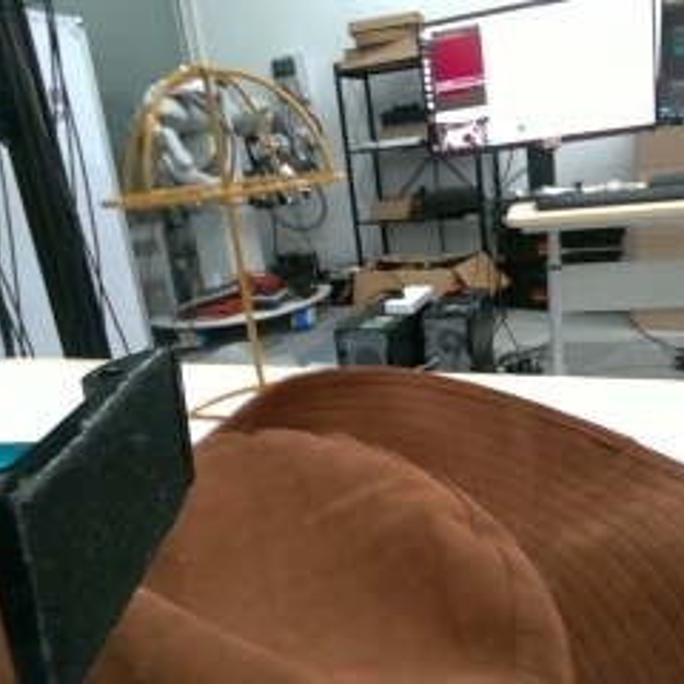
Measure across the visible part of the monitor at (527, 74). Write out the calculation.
Physical size ≈ 60.5 cm
Edges: (423, 84), (653, 63)
Size in the image = sqrt((653 - 423)^2 + (84 - 63)^2) = 231 px
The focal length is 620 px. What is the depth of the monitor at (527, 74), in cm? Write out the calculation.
Distance from the camera = focal length * physical size / size in the image = 620 * 60.5 / 231 = 162.4 cm
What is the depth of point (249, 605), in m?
0.185
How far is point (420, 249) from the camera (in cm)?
337.8
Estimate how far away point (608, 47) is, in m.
1.587
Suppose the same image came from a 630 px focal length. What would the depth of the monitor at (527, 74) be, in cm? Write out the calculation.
Distance from the camera = focal length * physical size / size in the image = 630 * 60.5 / 231 = 165.0 cm
